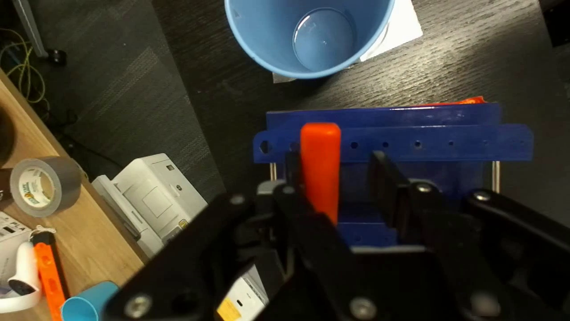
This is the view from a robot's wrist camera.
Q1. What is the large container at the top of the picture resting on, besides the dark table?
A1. A piece of white paper

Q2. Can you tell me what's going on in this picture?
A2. A black gripper is holding a red-orange object above a dark table with blue items on it, while tape and other things sit on a wooden surface to the left.

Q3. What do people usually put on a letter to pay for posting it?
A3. A postage stamp

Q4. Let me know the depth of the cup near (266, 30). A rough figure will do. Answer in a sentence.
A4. The camera's distance to the cup near (266, 30) comes out to 28 centimetres.

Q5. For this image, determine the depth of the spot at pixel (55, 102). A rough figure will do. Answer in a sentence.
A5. The depth at the spot at pixel (55, 102) is 160 centimetres.

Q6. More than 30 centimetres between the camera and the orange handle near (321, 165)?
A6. No.

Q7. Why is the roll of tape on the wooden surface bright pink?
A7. The roll of tape isn't pink; it's grey.

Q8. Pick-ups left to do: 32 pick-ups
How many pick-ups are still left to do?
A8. There are 32 pick-ups left to do.

